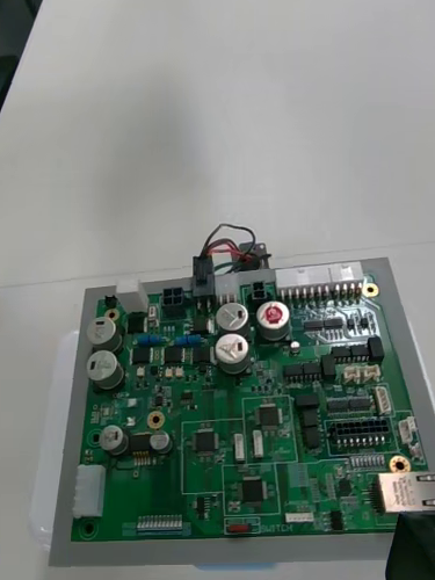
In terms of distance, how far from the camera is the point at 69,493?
0.226 m

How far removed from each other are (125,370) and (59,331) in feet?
0.708

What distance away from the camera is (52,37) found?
2.730 feet

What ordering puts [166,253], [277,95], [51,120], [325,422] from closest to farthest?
1. [325,422]
2. [166,253]
3. [277,95]
4. [51,120]

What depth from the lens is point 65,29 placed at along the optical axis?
0.843 metres

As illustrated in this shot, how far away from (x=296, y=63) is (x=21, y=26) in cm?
248.0

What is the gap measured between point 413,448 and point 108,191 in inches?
18.09

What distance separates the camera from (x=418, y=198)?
0.495m

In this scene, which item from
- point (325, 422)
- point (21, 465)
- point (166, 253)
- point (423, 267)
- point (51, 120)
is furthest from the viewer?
point (51, 120)

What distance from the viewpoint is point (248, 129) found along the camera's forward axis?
23.59 inches

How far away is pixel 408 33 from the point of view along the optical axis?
68.0 cm

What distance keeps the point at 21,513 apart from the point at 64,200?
36.5 centimetres

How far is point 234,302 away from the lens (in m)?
0.269

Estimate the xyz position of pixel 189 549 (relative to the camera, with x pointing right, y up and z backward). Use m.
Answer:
(-0.013, -0.121, -0.207)

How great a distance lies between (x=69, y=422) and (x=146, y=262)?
10.31 inches

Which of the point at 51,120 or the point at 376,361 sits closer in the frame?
the point at 376,361

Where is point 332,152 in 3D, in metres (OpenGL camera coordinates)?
(0.136, 0.163, -0.554)

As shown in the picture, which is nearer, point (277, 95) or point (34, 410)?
point (34, 410)

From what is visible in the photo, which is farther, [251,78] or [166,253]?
[251,78]

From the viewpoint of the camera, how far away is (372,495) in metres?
0.210

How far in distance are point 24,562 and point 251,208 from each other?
0.398m

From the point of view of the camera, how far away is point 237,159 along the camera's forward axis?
56.9 cm

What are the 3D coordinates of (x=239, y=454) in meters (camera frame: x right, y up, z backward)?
(0.011, -0.082, -0.226)
